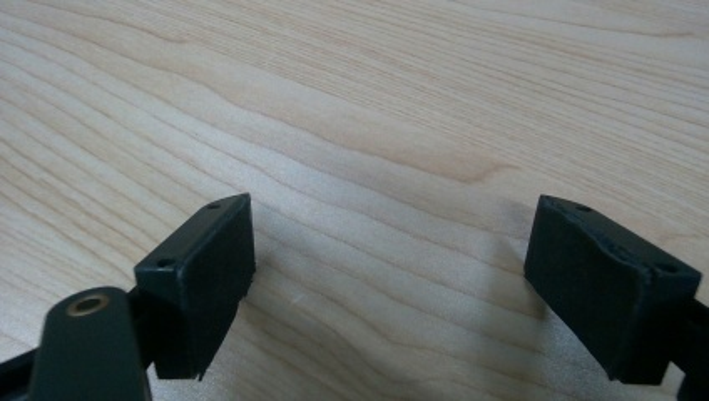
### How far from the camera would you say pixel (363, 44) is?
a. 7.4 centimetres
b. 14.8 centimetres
b. 14.8 centimetres

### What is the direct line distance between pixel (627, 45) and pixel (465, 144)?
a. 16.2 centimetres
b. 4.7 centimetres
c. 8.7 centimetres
c. 8.7 centimetres

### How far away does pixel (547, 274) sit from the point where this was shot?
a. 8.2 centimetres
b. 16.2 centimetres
a. 8.2 centimetres

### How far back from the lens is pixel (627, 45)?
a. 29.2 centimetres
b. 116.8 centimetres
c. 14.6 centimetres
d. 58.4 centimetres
c. 14.6 centimetres

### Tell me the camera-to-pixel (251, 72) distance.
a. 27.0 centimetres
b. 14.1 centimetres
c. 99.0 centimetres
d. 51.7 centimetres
b. 14.1 centimetres

